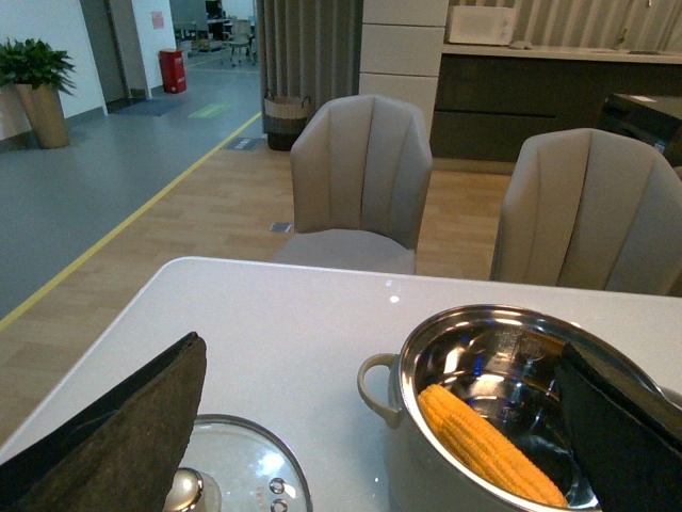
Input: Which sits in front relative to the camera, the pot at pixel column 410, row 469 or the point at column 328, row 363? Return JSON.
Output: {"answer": "pot at pixel column 410, row 469"}
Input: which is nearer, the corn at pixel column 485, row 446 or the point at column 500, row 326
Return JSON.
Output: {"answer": "corn at pixel column 485, row 446"}
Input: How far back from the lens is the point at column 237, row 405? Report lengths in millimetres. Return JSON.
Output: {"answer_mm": 535}
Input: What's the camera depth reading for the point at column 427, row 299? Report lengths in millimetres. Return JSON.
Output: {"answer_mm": 745}
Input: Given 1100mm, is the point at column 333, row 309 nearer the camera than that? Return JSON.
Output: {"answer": true}
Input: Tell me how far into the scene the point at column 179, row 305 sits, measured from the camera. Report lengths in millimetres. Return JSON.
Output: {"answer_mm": 708}
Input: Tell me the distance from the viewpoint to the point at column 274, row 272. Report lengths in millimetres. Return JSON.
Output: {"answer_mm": 803}
